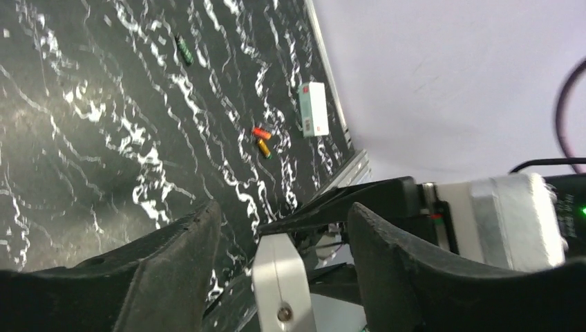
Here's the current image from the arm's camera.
Q1. The dark green battery at pixel (182, 45) left of the gripper? Answer yes or no.
A1. Yes

Q2. Question for the scene: gripper goes 0.2 m ahead in its facing direction — is the dark green battery at pixel (182, 45) still beyond it? Answer yes or no.
A2. Yes

